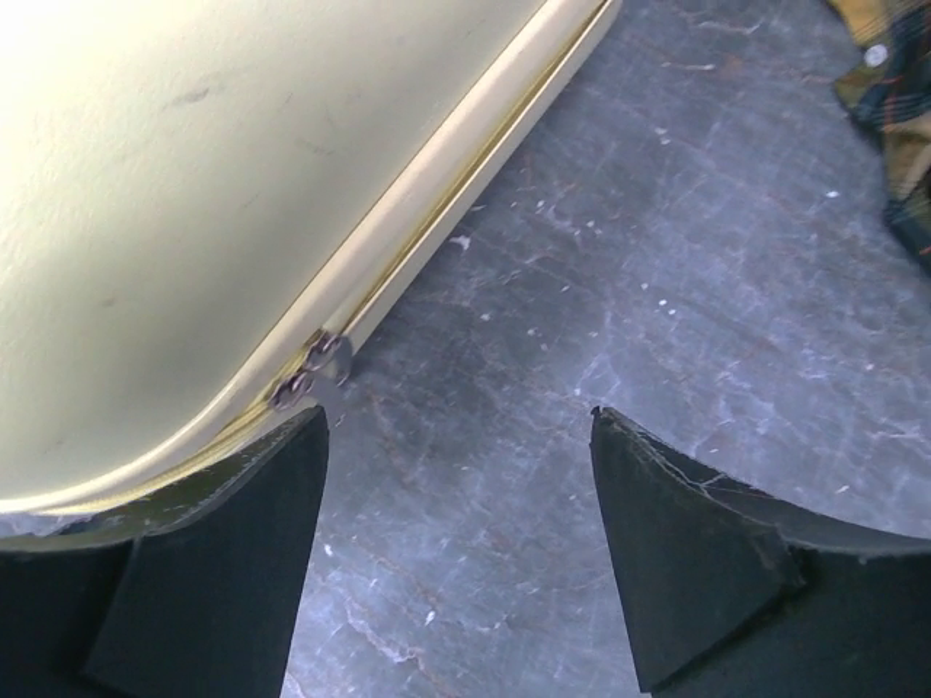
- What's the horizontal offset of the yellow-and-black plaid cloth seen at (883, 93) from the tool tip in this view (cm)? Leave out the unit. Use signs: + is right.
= 25.3
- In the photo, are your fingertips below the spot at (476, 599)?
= no
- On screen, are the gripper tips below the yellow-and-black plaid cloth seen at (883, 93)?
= yes
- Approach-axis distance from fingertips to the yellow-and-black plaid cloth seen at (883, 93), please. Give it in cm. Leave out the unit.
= 24.9
